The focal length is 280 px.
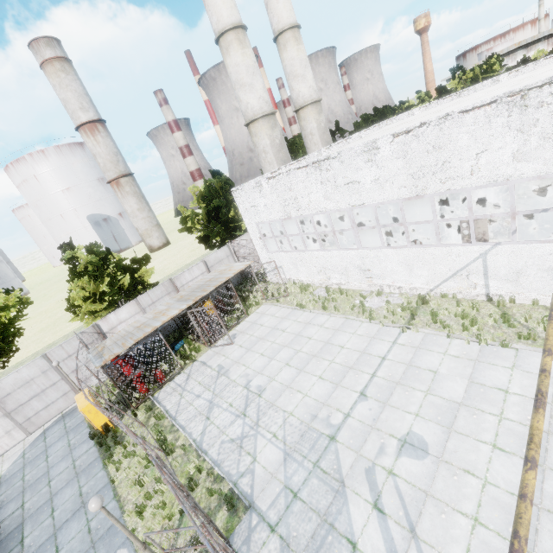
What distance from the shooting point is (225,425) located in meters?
11.5

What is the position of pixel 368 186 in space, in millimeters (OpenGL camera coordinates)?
(4399, 4317, -13219)

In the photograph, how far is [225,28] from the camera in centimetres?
2067

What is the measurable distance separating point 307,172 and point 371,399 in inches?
453

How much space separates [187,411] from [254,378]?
344 cm

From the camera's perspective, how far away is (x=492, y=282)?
11781 mm

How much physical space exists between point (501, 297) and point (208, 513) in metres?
13.5

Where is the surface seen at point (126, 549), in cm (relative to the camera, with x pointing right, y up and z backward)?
(-462, -842, -852)

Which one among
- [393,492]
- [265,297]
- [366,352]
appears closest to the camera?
[393,492]

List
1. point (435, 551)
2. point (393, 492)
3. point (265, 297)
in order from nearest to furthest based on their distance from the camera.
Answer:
point (435, 551) → point (393, 492) → point (265, 297)

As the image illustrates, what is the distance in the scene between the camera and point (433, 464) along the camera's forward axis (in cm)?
757

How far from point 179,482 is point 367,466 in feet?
17.4

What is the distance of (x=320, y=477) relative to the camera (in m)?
8.38

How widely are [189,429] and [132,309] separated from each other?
10726 mm

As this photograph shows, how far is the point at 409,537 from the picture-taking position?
652cm

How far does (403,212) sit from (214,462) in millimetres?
13007

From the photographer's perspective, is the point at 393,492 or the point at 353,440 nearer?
the point at 393,492

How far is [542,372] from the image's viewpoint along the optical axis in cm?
418

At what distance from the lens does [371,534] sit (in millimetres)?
6801

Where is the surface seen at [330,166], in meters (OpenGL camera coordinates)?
(2.73, 5.58, -14.00)

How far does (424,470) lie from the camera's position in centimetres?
754

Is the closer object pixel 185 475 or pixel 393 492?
pixel 393 492

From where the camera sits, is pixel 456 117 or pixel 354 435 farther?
pixel 456 117
